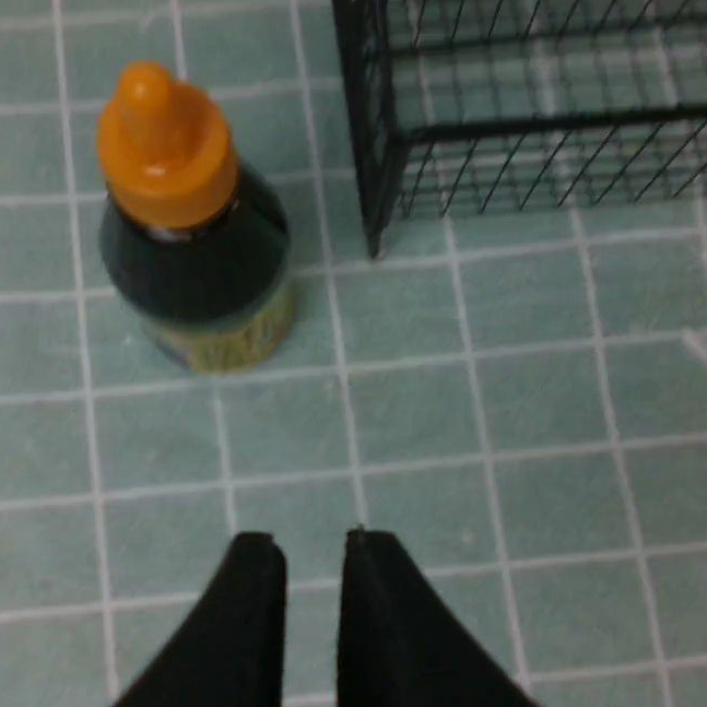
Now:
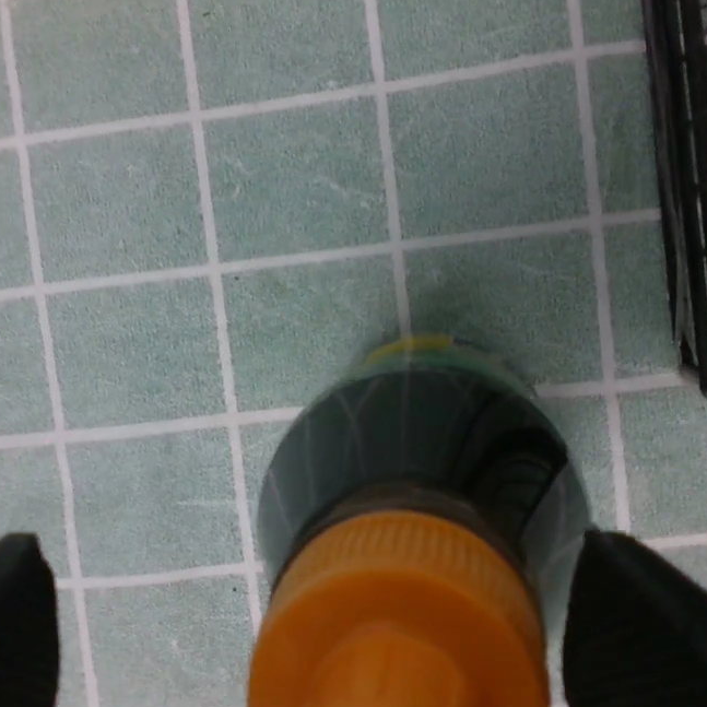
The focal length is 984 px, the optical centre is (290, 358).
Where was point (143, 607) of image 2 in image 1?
[4, 423]
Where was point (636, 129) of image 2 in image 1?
[343, 119]
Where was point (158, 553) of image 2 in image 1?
[19, 384]
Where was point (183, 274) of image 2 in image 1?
[52, 197]
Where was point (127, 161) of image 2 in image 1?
[20, 125]
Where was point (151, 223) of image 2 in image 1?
[33, 164]
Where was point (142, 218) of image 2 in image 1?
[27, 160]
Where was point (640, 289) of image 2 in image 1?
[347, 211]
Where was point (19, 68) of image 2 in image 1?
out of view
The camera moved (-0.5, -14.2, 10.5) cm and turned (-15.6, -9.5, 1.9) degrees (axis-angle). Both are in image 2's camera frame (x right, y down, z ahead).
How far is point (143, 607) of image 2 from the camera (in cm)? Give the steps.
Same point in image 1: (4, 423)
Lens distortion: small
Without the rotation = (4, 423) rotated by (15.6, 9.5, -1.9) degrees = (170, 161)
Shift in y = 161 - 607 = -446 px
Pixels from centre = 161 - 358 = -197 px
Depth = (focal length * move down - pixels from centre * move ahead) / shift = (984 * (-14.2) - (-197) * 10.5) / (-446) = (-13972.8 - (-2068.5)) / (-446) = -11904.3 / (-446) = 26.7 cm
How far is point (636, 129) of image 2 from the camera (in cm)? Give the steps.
Same point in image 1: (343, 119)
Lens distortion: small
Without the rotation = (343, 119) rotated by (15.6, 9.5, -1.9) degrees = (513, -209)
Shift in y = -209 - 129 = -338 px
Pixels from centre = -209 - 358 = -567 px
Depth = (focal length * move down - pixels from centre * move ahead) / shift = (984 * (-14.2) - (-567) * 10.5) / (-338) = (-13972.8 - (-5953.5)) / (-338) = -8019.3 / (-338) = 23.7 cm
